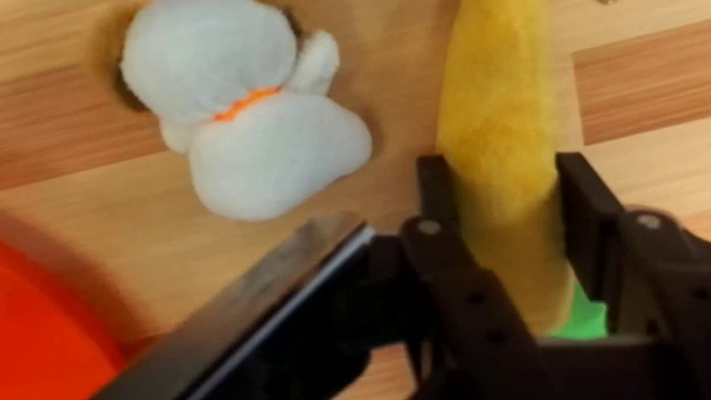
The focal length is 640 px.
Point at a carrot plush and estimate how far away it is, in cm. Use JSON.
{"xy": [500, 56], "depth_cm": 15.5}
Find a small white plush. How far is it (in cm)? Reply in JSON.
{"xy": [270, 148], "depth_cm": 15.3}
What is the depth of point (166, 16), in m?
0.142
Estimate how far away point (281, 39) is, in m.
0.157
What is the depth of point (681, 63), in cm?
18.9
